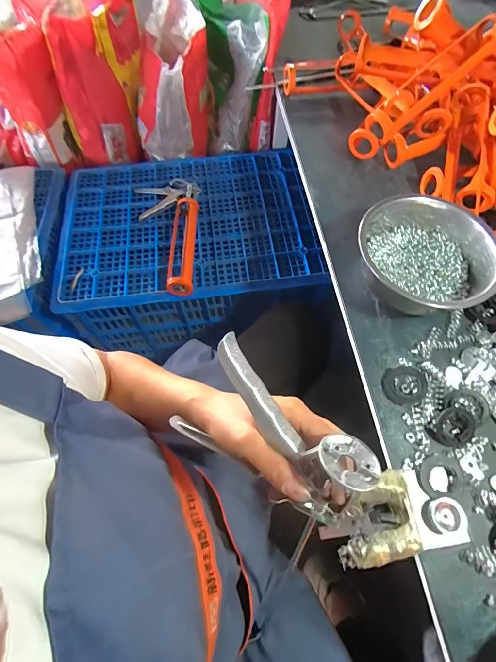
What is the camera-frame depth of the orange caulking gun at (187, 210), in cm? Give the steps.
Edge pixels: (171, 181), (188, 295)
Actual size across the line of sight: about 26.7 cm
Apparent size = sqrt((188 - 171)^2 + (295 - 181)^2) = 115 px
Focal length: about 330 px
Depth = focal length * actual size / apparent size = 330 * 26.7 / 115 = 76.6 cm
